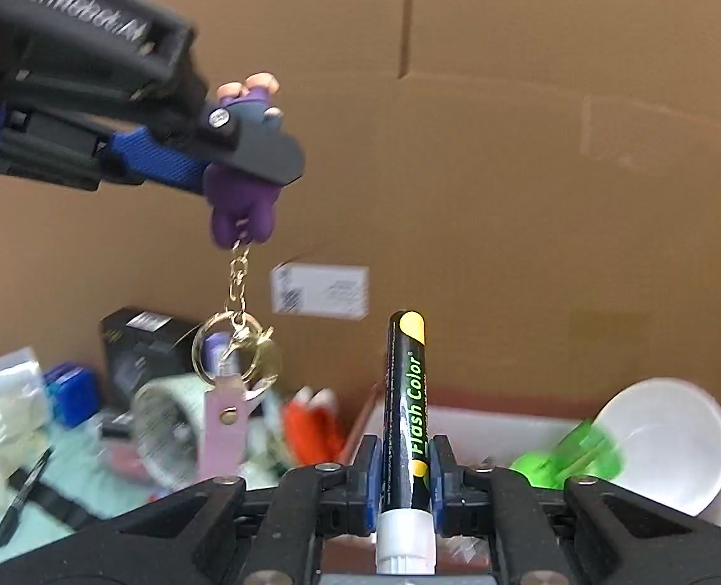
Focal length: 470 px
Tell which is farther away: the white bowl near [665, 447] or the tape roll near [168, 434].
tape roll
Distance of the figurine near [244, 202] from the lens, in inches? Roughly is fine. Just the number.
6
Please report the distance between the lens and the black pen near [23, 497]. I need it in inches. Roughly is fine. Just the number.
13
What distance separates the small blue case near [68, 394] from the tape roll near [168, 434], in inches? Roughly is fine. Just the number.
8
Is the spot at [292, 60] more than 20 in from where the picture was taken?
nope
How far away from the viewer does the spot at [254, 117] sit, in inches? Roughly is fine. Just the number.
6
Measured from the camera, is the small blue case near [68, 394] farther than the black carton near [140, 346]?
yep
